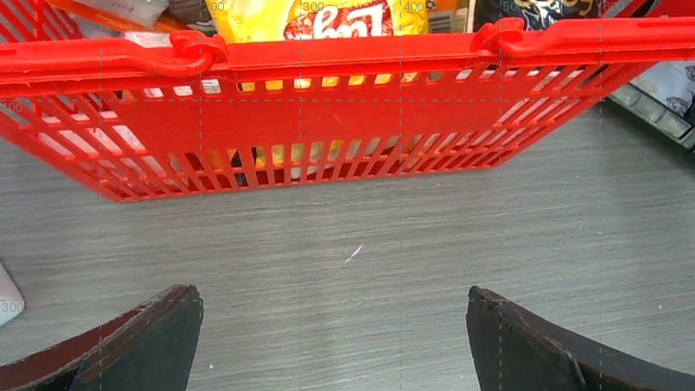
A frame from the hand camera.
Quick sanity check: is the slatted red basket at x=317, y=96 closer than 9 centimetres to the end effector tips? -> No
